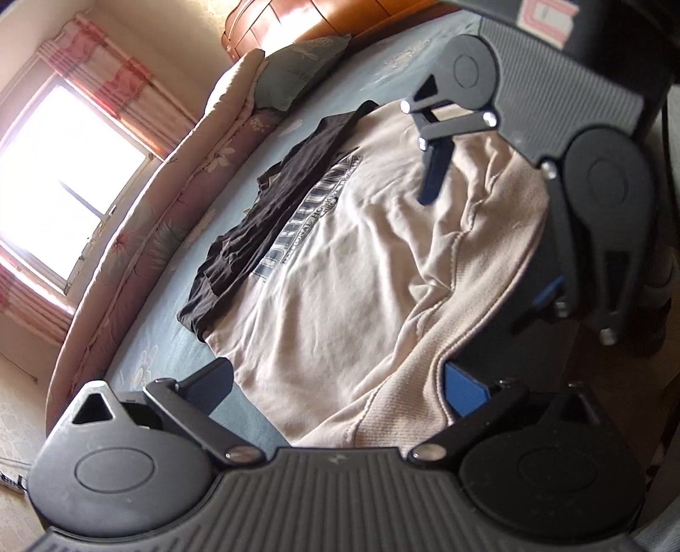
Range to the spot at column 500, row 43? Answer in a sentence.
That's 10.1 centimeters.
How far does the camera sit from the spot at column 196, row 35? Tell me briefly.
Around 152.1 centimeters.
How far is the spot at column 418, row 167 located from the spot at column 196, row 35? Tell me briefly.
About 231.5 centimeters, straight-line.
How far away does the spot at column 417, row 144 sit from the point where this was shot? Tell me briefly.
Estimated at 32.8 centimeters.
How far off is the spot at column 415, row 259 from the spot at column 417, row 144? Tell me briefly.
Around 17.4 centimeters.
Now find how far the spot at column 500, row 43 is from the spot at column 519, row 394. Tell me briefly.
Best guess: 15.1 centimeters.
